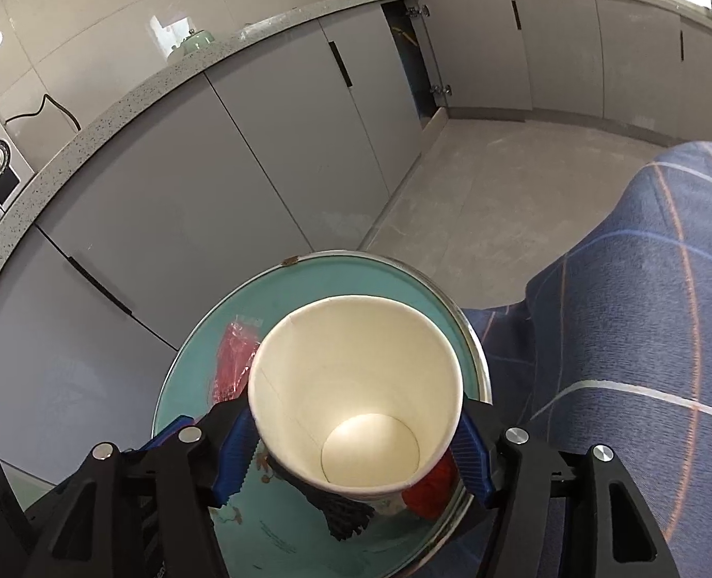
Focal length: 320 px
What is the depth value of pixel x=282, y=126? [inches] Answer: 25.1
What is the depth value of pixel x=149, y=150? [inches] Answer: 16.2
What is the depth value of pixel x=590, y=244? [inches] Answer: 5.9
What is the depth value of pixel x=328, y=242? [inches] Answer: 34.3
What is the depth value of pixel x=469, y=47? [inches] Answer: 43.7
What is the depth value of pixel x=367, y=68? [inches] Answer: 32.7
